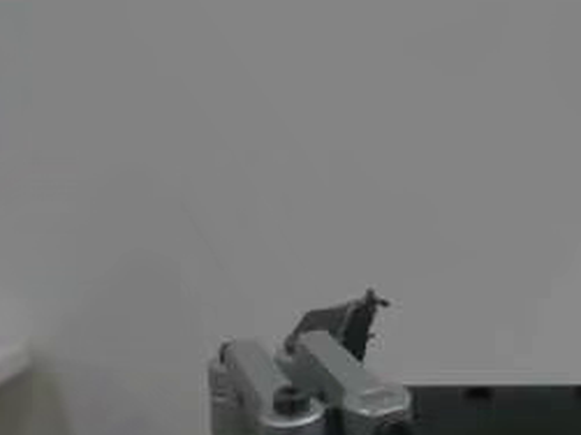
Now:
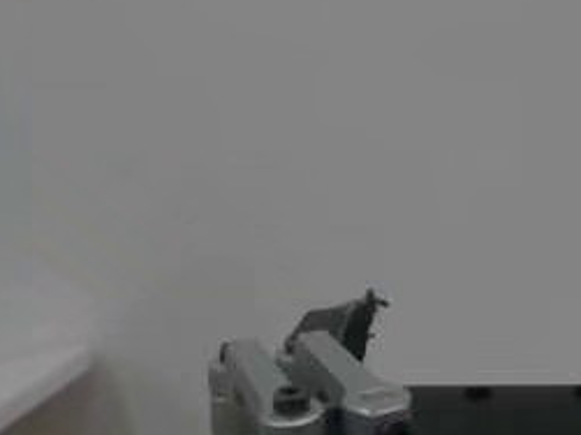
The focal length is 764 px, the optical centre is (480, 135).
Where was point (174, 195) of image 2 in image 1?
[119, 191]
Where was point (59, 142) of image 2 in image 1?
[1, 134]
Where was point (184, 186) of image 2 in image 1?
[129, 182]
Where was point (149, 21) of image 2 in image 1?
[97, 14]
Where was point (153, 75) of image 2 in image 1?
[100, 68]
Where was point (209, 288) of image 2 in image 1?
[153, 285]
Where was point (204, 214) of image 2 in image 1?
[150, 210]
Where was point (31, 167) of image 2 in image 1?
out of view
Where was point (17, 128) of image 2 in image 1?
out of view
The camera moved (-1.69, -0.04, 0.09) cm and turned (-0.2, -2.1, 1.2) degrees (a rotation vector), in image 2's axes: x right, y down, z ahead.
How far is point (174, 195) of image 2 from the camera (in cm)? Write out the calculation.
Same point in image 1: (119, 191)
Lens distortion: small
Without the rotation = (119, 191) rotated by (0.2, 2.1, -1.2) degrees = (154, 195)
Shift in x = 154 - 174 = -20 px
Pixels from centre = 154 - 480 = -326 px
Depth = (focal length · move right - pixels from centre · move ahead) / shift = (764 · (-1.69) - (-326) · 0.09) / (-20) = (-1291.16 - (-29.34)) / (-20) = -1261.82 / (-20) = 63.1 cm
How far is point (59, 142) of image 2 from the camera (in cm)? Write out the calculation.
Same point in image 1: (1, 134)
Lens distortion: too large to triangulate
Depth by eye ≈ 62.1 cm
